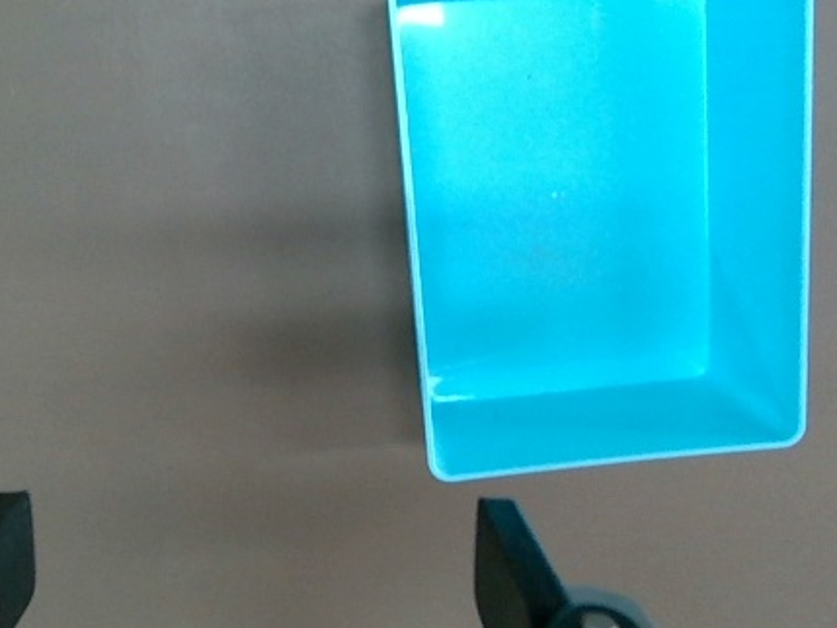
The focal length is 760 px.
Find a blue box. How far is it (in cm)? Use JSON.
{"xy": [603, 94], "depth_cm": 54.1}
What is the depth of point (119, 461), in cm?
59.1
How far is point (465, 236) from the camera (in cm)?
55.9
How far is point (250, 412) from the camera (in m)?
0.584
